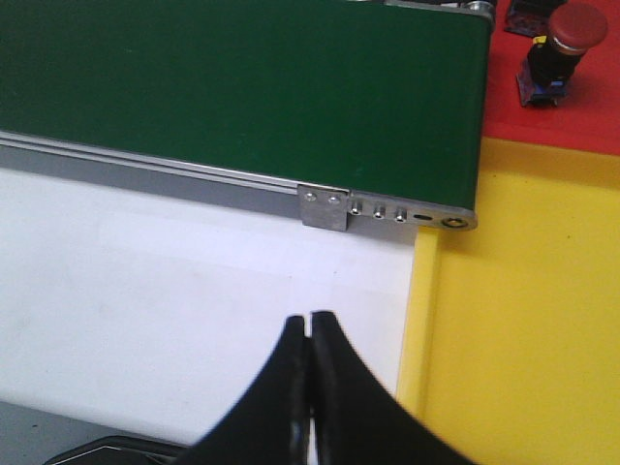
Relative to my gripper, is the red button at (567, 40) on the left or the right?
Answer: right
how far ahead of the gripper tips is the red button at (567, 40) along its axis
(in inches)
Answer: 9.2 inches
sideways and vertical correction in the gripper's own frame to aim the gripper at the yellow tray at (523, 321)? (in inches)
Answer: right by 5.7 inches / down by 4.1 inches
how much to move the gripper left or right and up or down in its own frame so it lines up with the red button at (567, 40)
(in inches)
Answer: right by 6.6 inches / up by 2.9 inches
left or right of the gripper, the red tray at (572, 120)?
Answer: right
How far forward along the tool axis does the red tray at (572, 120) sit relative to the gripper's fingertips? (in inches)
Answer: 10.9 inches
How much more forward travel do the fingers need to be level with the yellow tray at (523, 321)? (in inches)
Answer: 7.0 inches
